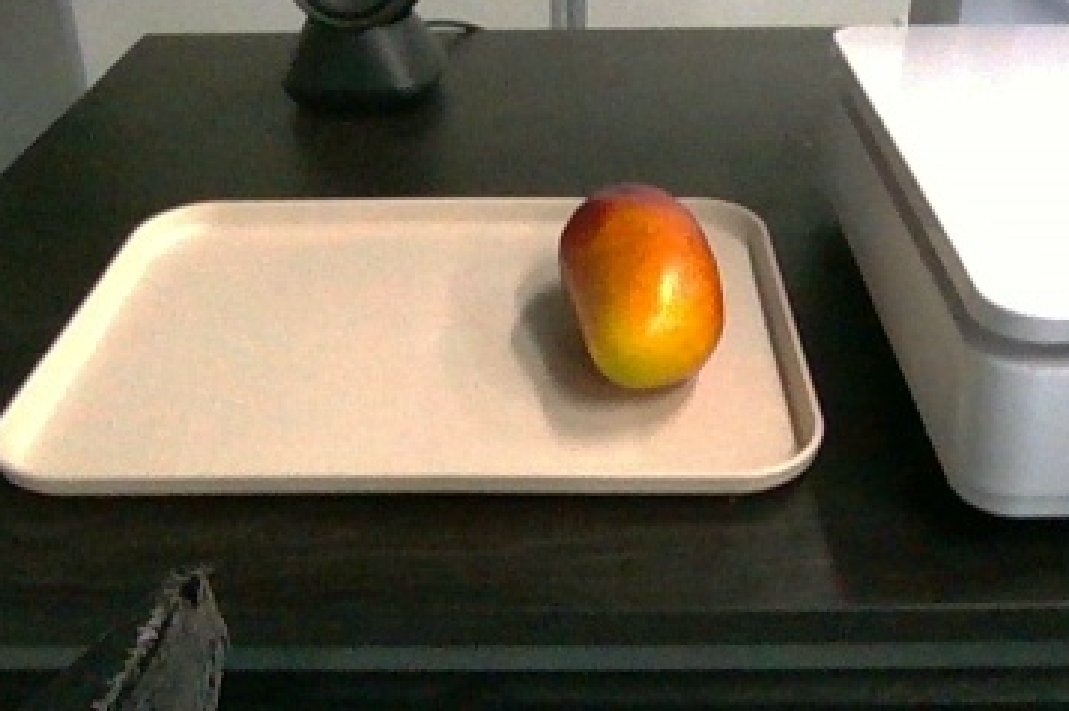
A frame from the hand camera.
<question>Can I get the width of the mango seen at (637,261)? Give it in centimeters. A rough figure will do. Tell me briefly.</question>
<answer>6cm, roughly.</answer>
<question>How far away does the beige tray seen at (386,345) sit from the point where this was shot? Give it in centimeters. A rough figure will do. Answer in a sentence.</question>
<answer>Its depth is about 50cm.</answer>
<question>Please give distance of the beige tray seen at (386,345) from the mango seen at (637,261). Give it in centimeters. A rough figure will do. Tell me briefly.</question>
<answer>About 12cm apart.</answer>
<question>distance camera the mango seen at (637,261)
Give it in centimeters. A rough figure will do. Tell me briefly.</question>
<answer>Close to 46cm.</answer>
